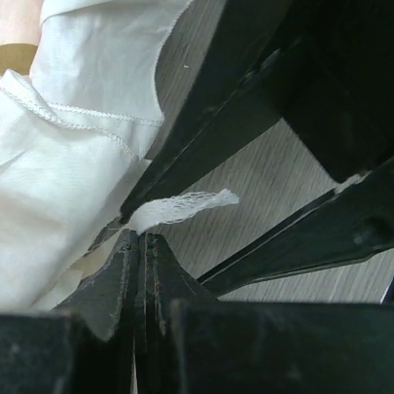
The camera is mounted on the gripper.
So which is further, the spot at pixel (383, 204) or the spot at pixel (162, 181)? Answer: the spot at pixel (162, 181)
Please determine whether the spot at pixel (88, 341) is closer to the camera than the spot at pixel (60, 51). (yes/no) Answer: yes
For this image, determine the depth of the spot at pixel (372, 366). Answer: 0.033 m
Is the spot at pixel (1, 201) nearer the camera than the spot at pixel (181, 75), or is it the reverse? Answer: the spot at pixel (1, 201)
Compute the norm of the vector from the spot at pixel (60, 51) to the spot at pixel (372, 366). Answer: 0.176 m
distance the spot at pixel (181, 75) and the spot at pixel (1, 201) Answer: 0.173 m
